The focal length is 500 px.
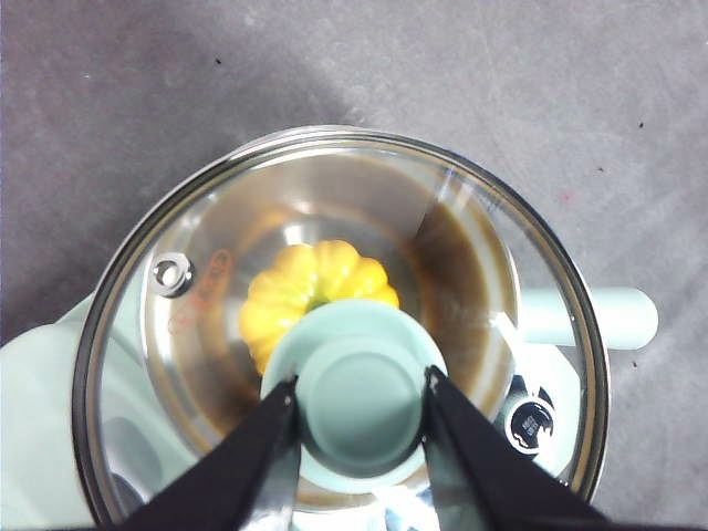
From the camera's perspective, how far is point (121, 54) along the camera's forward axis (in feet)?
1.12

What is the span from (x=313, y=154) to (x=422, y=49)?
0.835 ft

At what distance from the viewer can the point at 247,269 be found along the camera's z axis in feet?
0.54

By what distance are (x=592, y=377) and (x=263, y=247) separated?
0.11m

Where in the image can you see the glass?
(305, 288)

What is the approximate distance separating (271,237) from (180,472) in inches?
3.62

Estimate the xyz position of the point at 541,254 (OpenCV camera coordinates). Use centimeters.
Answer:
(6.1, -0.4, 17.0)

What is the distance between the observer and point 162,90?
344 millimetres

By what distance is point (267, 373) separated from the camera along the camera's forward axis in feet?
0.41

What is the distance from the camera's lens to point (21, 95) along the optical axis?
33.0 centimetres

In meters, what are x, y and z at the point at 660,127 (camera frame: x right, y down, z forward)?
(0.236, -0.110, 0.399)

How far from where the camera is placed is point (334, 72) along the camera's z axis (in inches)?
14.37

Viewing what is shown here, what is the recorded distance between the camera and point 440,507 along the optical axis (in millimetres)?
94

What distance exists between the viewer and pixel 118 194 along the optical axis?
33.2 cm

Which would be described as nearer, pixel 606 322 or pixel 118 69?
pixel 606 322

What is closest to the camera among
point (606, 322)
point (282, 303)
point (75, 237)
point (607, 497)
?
point (282, 303)

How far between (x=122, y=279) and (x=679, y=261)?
1.298 ft
